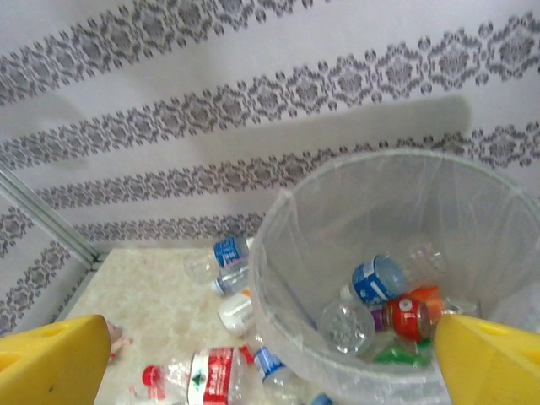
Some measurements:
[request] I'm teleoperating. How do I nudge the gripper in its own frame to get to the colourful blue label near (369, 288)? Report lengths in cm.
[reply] The gripper should go 13 centimeters to the right, 22 centimeters down and 28 centimeters forward.
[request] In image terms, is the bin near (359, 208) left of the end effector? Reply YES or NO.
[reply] NO.
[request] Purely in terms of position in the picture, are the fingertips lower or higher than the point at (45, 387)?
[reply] The fingertips are higher in the picture.
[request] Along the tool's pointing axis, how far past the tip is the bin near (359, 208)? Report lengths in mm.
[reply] Roughly 335 millimeters.
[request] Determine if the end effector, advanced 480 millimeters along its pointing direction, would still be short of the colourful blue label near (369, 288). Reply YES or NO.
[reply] NO.
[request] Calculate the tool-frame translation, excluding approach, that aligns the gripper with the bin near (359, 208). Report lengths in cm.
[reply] To line the gripper up with the bin near (359, 208) in its own frame, it should move 12 centimeters to the right and 13 centimeters down.
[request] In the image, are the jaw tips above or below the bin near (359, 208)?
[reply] The jaw tips appear below the bin near (359, 208) in the image.
